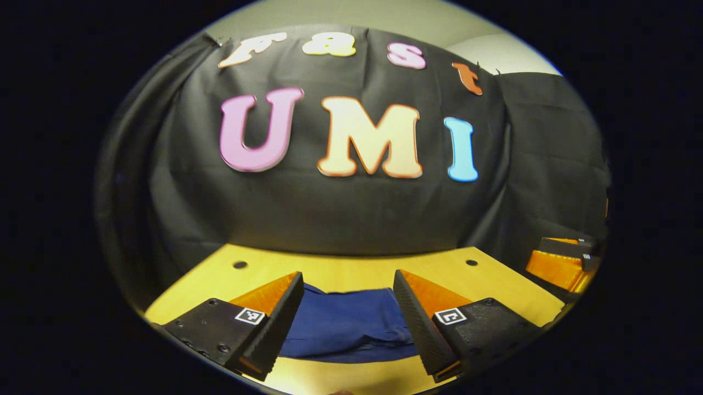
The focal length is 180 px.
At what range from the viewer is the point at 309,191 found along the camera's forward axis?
1.649 ft

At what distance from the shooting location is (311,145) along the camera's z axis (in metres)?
0.473

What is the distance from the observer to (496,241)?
1.892ft

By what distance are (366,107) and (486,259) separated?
0.760 m

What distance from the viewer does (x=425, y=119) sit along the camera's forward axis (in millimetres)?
495

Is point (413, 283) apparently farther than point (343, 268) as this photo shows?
No

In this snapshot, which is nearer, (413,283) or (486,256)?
(413,283)

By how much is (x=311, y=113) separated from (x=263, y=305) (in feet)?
1.737

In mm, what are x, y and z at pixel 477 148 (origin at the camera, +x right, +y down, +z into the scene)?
(500, -232, 536)

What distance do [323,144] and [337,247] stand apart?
0.370 meters

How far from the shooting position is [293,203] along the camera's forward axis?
508 mm

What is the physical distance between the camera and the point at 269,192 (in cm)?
49.3

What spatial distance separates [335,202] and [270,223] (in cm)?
22.8

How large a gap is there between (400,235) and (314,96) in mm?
583

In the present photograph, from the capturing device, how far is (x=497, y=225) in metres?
0.579

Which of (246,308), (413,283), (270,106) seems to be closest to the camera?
(246,308)

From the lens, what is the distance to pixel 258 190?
488 mm

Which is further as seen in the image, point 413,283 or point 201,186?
point 201,186

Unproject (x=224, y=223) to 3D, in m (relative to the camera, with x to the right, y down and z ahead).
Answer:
(-0.450, 0.093, 0.504)

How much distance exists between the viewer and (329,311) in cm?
29.9

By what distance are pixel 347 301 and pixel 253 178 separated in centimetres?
46.7

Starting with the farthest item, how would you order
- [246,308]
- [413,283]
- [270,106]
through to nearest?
[270,106] → [413,283] → [246,308]

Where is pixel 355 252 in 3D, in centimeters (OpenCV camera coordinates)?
(1.3, 20.0, 57.0)
